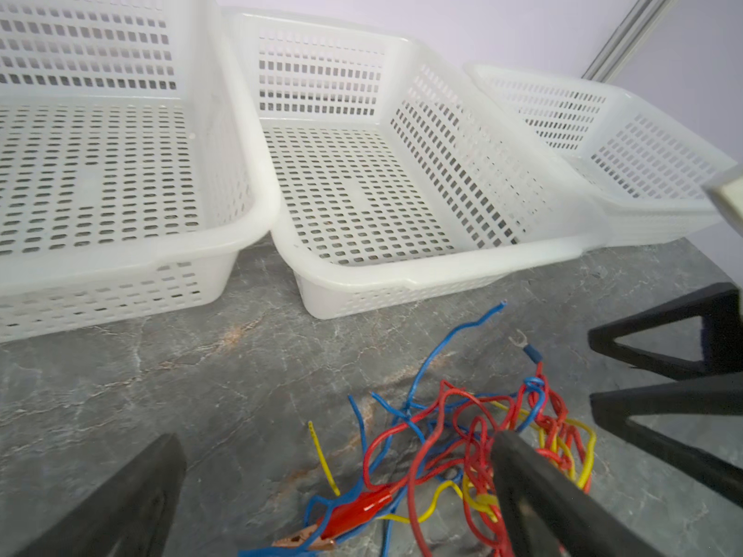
<question>If you slide a sheet of paper up over the printed photo from its bottom edge, which of the red alligator clip seen at (357, 506) or the blue spade terminal seen at (531, 352) gets hidden first?
A: the red alligator clip
B: the blue spade terminal</question>
<answer>A</answer>
<question>Would the blue spade terminal seen at (531, 352) have to shift right in the image to move horizontally toward the red alligator clip seen at (357, 506)?
A: no
B: yes</question>
<answer>A</answer>
<question>Listing them right to left as the camera sees them, which should I name first, the red alligator clip seen at (357, 506) or the blue spade terminal seen at (531, 352)?
A: the red alligator clip
B: the blue spade terminal</question>
<answer>B</answer>
